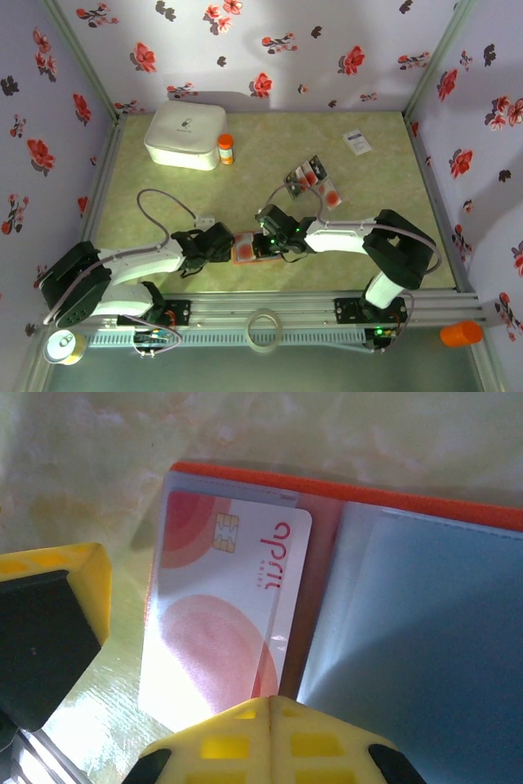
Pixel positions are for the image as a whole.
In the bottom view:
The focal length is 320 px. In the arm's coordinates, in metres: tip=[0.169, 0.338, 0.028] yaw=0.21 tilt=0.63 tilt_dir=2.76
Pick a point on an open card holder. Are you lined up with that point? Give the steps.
Open card holder: at (425, 506)
Where the gripper would land if lowered straight down: (287, 698)
Offset right in the image ≈ 0.039 m
Offset up in the image ≈ 0.057 m
Image right, in the arm's axes = (cos(yaw), sin(yaw)) = (cos(0.21), sin(0.21)) = (0.978, 0.208)
Image up, in the arm's axes = (-sin(yaw), cos(yaw)) = (-0.208, 0.978)
Move = offset right * image right + offset up * image up = 0.039 * (0.978, 0.208) + 0.057 * (-0.208, 0.978) = (0.026, 0.064) m
New position = tip + move = (0.169, 0.338) + (0.026, 0.064) = (0.195, 0.402) m
Distance to move = sqrt(0.026^2 + 0.064^2) = 0.069 m
Lined up (within 0.02 m)? 0.069 >= 0.02, so no
